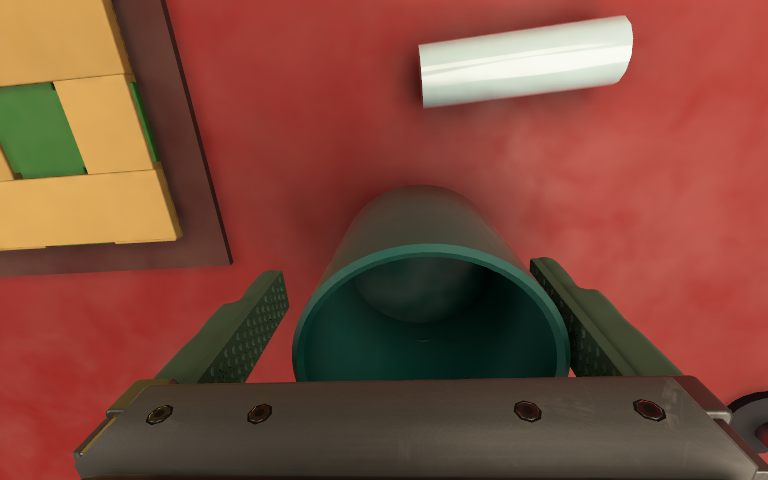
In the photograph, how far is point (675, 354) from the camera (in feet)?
0.694

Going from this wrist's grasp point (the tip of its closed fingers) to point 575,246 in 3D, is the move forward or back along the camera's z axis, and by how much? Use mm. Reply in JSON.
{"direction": "forward", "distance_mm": 29}

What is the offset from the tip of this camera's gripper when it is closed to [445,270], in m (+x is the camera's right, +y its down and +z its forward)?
(0.025, -0.003, 0.032)

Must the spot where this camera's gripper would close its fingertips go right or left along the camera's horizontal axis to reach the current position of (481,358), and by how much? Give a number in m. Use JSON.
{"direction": "right", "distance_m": 0.036}

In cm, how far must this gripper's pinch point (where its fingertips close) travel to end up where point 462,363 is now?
4.9

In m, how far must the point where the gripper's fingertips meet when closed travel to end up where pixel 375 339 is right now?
0.040

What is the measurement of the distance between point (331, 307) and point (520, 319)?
80mm

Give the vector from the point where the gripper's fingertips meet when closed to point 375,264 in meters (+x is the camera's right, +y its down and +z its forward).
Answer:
(-0.012, -0.013, -0.060)

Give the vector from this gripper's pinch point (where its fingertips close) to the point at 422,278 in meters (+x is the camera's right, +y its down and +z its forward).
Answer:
(0.012, 0.002, 0.035)

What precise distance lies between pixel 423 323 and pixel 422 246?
0.387ft

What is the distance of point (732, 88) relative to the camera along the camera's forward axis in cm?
15.9

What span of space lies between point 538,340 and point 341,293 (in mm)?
91

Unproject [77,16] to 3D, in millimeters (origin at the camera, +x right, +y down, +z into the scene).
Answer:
(-133, -97, 153)

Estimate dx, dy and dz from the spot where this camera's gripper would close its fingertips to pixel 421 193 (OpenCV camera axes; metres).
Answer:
(0.008, -0.041, -0.002)

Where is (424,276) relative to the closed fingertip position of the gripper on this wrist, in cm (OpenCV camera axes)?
(1.4, 0.0, 3.4)

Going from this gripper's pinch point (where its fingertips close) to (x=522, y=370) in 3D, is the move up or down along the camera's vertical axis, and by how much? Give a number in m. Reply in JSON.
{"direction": "down", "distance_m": 0.030}

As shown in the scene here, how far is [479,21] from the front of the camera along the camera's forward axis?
156 millimetres

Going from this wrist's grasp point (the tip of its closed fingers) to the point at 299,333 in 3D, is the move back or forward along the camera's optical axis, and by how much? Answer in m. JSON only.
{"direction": "back", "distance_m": 0.050}

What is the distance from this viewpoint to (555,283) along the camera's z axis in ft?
0.431

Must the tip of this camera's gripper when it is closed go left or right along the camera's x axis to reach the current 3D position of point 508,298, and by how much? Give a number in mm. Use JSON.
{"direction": "right", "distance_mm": 48}
